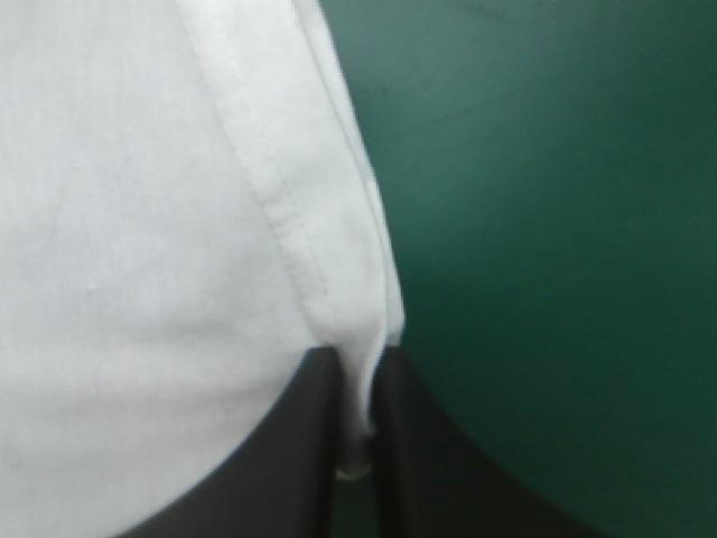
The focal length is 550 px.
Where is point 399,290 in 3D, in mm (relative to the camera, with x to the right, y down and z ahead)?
(9, 10, 116)

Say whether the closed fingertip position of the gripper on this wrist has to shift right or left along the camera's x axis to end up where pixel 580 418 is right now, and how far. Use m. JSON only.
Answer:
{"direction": "right", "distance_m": 0.050}

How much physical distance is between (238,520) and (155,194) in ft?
0.227

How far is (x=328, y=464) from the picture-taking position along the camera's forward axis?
3.67 inches

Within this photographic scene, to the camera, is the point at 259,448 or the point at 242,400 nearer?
the point at 259,448

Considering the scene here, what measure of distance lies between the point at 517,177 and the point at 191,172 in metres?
0.065

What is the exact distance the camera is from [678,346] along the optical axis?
126 mm

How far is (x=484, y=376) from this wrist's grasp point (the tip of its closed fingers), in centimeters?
2.7

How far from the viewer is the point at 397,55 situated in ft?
0.342

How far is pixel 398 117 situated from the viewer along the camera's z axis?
0.353 ft

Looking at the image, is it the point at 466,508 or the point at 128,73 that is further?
the point at 128,73

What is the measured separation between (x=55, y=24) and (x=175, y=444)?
0.284 ft

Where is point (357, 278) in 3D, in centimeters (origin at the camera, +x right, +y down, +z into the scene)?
(0.1, 0.8, 11.5)

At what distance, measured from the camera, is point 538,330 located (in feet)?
0.399

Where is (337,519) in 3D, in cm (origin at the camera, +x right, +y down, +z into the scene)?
(-0.4, 6.4, 12.8)

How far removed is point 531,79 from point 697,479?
4.12 inches

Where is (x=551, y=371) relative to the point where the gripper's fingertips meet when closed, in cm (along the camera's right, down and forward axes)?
(4.2, -0.2, 0.4)

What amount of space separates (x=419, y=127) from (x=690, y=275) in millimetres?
69

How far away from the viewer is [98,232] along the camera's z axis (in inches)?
4.37

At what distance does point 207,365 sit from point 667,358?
10.1 cm

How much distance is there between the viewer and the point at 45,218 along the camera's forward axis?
4.31 inches

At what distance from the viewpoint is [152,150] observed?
109 mm

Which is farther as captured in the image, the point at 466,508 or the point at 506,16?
the point at 506,16

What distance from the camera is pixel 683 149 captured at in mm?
115
